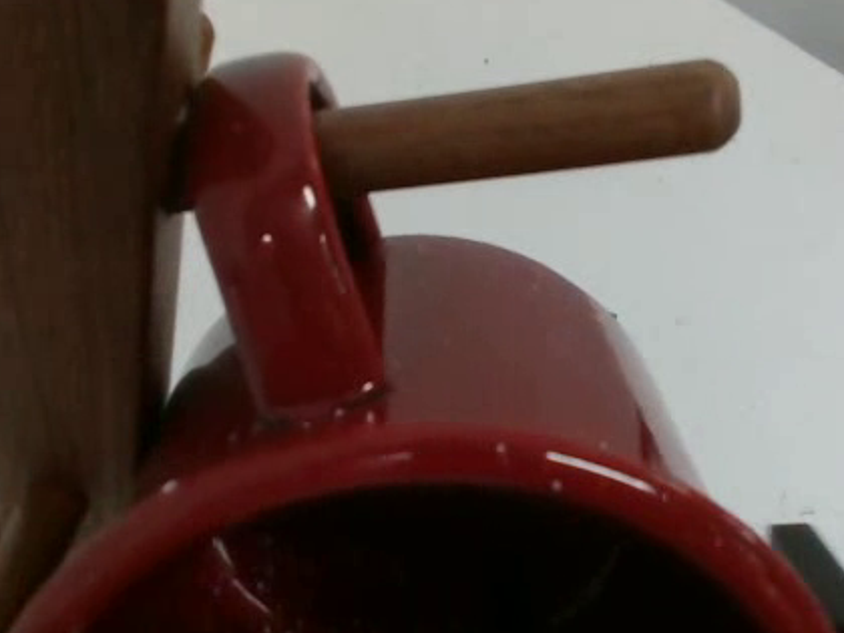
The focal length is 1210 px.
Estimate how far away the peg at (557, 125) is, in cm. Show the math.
True size ≈ 4.3 cm
Endpoints: (324, 157), (740, 101)
Size in pixels = sqrt((740 - 324)^2 + (157 - 101)^2) = 420 px
Depth = focal length * true size / size in pixels = 1210 * 4.3 / 420 = 12.4 cm
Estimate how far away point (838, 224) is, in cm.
53.5
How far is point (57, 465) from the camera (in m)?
0.183
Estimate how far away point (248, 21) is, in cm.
49.9
